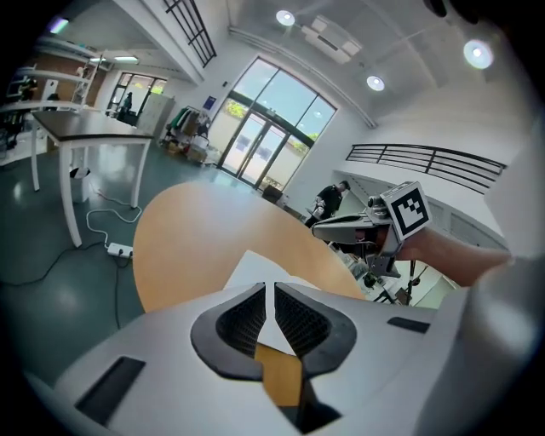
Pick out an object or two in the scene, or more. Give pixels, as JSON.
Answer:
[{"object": "notebook", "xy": [255, 267]}]

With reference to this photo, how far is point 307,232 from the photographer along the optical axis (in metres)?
0.86

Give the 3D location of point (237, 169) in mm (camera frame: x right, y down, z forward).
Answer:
(-1147, -1786, 4172)

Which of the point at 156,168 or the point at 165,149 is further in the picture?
the point at 165,149

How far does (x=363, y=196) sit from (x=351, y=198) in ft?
1.83

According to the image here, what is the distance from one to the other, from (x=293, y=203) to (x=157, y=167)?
4.03 m

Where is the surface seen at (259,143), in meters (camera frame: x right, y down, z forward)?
(-0.369, -2.576, 3.838)

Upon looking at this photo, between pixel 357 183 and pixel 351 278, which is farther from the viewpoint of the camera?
pixel 357 183

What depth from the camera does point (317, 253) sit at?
65.4 cm

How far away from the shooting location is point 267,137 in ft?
12.39

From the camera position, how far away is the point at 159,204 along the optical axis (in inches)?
11.31

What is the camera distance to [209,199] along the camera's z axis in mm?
474

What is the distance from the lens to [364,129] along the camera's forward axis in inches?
135.95

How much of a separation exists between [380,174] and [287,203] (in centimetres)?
295.3

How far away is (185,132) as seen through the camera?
286.2 cm

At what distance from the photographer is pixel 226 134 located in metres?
3.57

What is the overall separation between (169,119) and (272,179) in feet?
13.32

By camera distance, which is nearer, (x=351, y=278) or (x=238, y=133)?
(x=351, y=278)
